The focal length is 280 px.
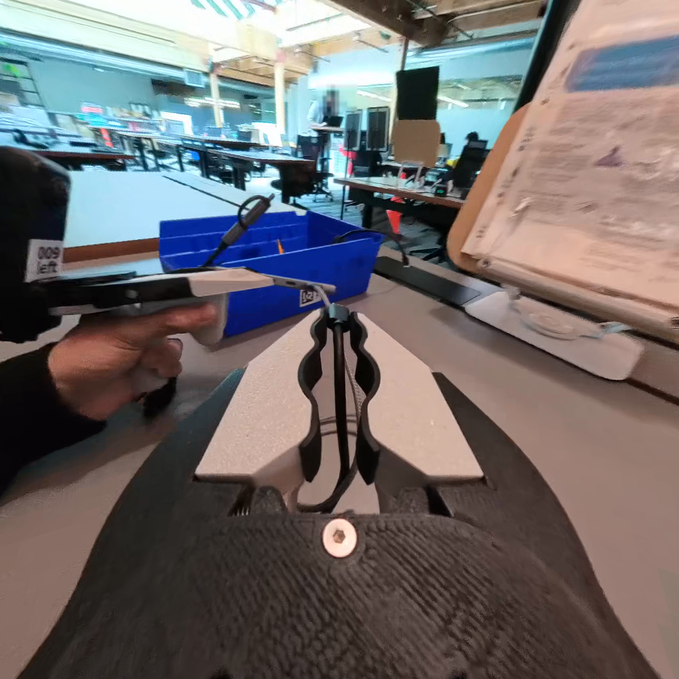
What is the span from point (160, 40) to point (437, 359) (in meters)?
7.642

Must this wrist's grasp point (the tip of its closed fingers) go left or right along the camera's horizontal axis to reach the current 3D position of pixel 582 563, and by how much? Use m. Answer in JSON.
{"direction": "right", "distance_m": 0.043}

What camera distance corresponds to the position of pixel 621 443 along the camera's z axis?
283mm

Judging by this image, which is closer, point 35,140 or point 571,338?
point 571,338

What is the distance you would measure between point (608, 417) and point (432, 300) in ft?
0.942

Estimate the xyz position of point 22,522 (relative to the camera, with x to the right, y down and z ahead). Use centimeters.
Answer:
(-20.5, 11.9, 18.5)

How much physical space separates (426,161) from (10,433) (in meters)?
2.111

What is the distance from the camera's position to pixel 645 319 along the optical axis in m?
0.292

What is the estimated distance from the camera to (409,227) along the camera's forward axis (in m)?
4.179

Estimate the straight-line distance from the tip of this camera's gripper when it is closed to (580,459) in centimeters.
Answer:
27.9

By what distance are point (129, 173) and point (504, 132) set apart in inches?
65.71

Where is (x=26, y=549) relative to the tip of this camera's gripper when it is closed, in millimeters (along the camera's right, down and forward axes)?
(-192, 143, 22)

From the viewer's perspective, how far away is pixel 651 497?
0.238m

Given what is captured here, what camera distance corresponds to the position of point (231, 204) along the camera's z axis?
94.5 centimetres

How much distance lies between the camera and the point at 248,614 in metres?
0.041

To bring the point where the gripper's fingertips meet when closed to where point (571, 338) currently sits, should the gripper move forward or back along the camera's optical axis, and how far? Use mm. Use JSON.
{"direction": "forward", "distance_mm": 279}

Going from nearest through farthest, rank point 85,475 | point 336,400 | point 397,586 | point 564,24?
1. point 397,586
2. point 336,400
3. point 85,475
4. point 564,24

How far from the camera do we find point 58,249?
21.6 centimetres

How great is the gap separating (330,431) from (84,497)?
0.607 feet

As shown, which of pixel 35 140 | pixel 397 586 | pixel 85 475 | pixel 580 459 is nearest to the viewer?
pixel 397 586

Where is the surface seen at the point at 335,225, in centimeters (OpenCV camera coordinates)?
(-0.8, -21.7, 54.0)

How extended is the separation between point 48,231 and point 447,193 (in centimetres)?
195.9

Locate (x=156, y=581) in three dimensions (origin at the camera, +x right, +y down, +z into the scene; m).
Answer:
(-0.028, 0.038, 0.044)

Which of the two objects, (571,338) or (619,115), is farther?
(571,338)

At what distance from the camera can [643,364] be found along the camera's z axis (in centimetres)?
40.3

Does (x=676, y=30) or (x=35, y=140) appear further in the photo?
(x=35, y=140)

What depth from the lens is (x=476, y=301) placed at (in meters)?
0.525
